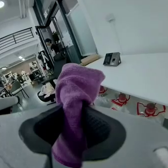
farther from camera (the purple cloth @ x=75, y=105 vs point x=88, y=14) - Point x=88, y=14.
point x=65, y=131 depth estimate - 101 millimeters.
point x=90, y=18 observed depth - 865 millimeters.
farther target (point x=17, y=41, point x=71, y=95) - Point x=17, y=41.
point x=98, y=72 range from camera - 116 millimeters.
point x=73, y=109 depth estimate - 96 millimeters.
